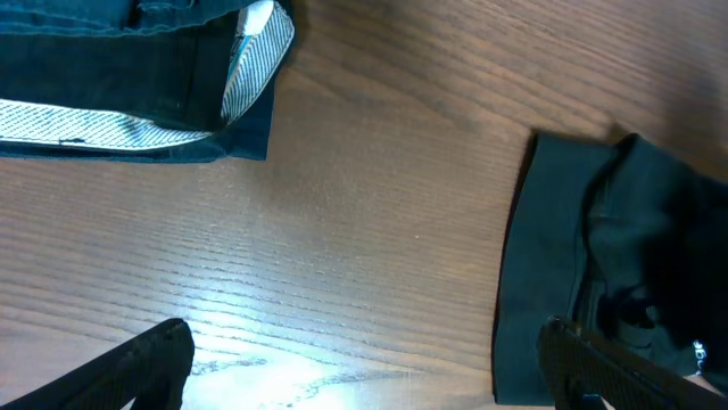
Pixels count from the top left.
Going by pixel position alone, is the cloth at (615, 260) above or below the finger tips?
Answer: In the photo, the cloth at (615, 260) is above the finger tips.
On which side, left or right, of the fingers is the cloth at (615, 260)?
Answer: Right, that's it.
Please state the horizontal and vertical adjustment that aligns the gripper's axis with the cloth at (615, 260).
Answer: Shift 205 millimeters right and 101 millimeters down.
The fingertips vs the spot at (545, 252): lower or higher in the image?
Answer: In the image, the fingertips appear lower than the spot at (545, 252).
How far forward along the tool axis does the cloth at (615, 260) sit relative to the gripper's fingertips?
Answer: 181 millimeters in the pointing direction.
